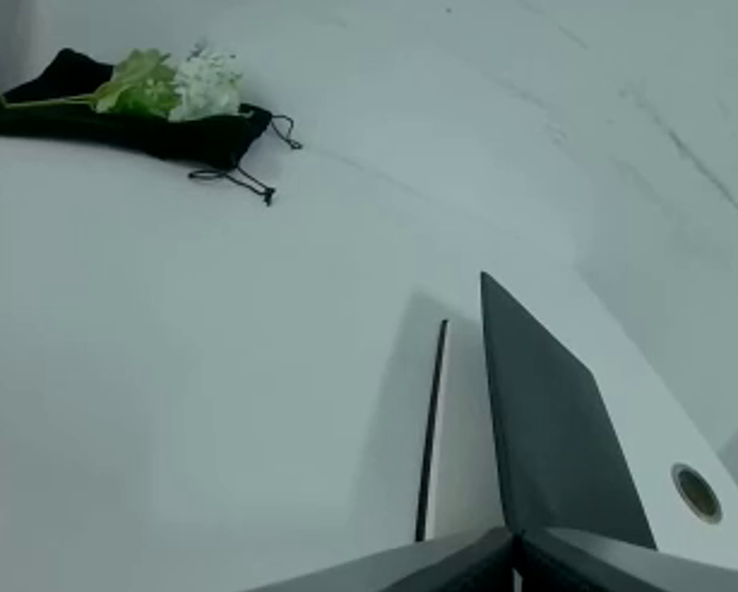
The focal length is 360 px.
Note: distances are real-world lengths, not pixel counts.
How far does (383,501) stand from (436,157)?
19.72 inches

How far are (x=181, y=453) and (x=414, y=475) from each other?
4.09 inches

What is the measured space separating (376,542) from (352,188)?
409 mm

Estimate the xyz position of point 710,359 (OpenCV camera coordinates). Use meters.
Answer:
(1.013, 0.165, 0.760)

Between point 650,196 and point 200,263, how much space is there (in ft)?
2.268

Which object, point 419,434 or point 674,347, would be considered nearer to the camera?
point 419,434

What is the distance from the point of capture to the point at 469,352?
252mm

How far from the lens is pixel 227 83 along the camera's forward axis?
1.305 feet

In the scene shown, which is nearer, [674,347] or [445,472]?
[445,472]

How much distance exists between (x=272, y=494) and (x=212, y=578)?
0.133ft

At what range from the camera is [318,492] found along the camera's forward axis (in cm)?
14.8

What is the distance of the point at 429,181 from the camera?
0.562 metres

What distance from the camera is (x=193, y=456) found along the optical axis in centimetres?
14.7

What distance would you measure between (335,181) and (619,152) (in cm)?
45.4

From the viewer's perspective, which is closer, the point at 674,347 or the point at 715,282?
the point at 715,282

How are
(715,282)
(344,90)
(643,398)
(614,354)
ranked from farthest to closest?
(715,282)
(344,90)
(614,354)
(643,398)

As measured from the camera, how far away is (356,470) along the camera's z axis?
0.161 metres

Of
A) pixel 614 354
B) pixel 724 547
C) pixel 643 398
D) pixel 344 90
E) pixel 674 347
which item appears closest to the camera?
pixel 724 547

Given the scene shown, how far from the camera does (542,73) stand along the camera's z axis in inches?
18.02

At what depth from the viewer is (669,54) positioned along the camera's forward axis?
1.313 feet

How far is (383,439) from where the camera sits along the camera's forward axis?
0.180 metres

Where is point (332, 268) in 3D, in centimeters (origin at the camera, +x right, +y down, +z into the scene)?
(-2.9, -2.2, 30.3)

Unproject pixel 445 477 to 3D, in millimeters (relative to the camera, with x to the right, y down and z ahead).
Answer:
(32, 86, 158)
